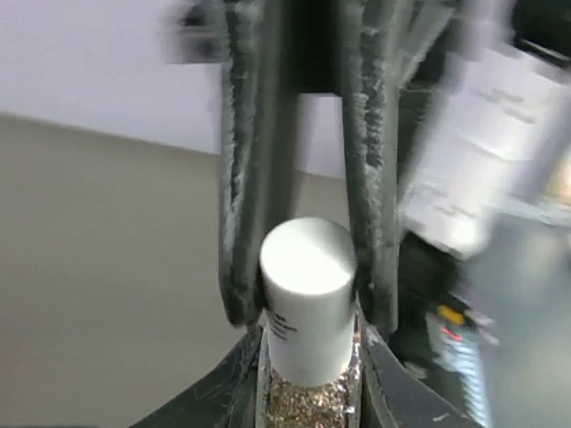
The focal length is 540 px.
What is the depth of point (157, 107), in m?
0.806
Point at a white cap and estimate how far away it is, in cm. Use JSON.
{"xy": [308, 255], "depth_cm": 8.5}
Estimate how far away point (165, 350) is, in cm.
56.7
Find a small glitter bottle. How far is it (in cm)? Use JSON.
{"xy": [308, 406], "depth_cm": 10.6}
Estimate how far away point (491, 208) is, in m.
0.525
